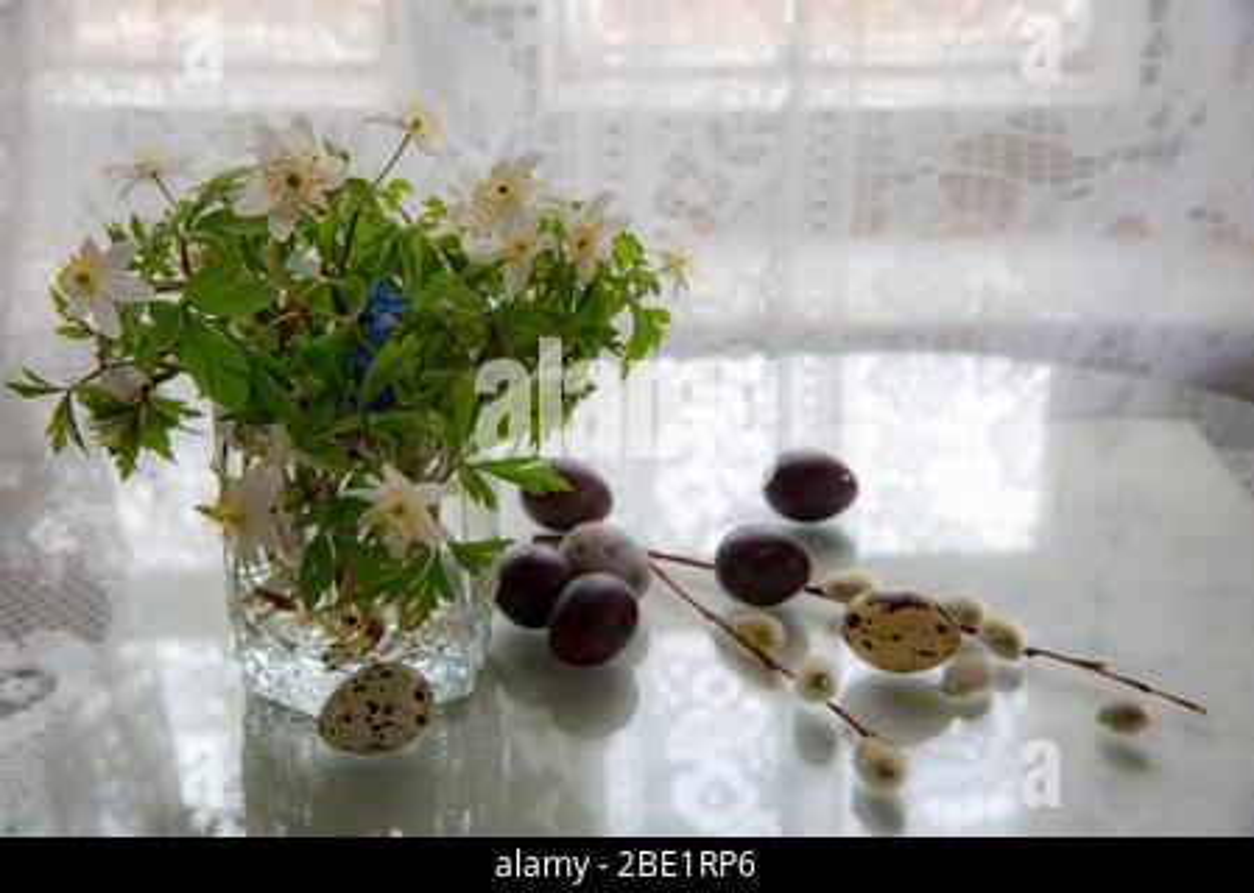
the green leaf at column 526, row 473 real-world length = 1in
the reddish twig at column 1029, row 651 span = 7in
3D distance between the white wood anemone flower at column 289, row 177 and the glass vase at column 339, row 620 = 5in
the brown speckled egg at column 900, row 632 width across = 1in
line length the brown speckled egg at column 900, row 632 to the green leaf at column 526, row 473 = 5in
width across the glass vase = 3in
